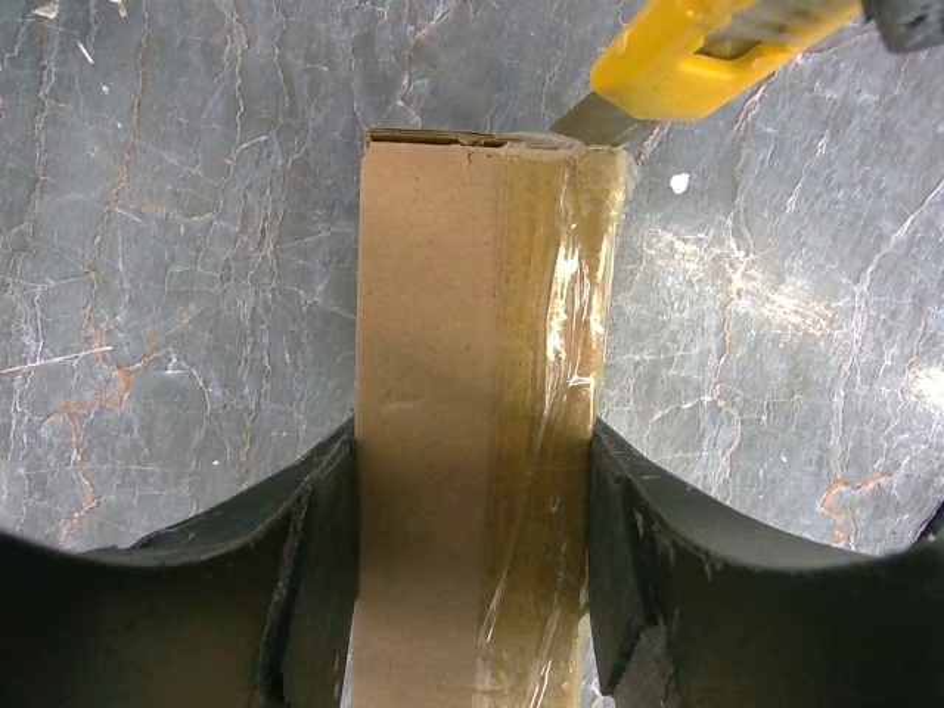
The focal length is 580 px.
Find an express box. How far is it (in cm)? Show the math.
Pixel: (465, 400)
Opposite edges: (355, 417), (595, 424)
Apparent span = sqrt((595 - 355)^2 + (424 - 417)^2) = 240 px
Physical span: about 5.1 cm
Distance from the camera = focal length * physical span / apparent span = 580 * 5.1 / 240 = 12.3 cm
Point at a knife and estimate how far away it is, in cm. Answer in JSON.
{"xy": [693, 61], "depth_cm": 7.8}
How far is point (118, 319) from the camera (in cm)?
21.1
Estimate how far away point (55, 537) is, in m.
0.22
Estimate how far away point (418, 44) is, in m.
0.20
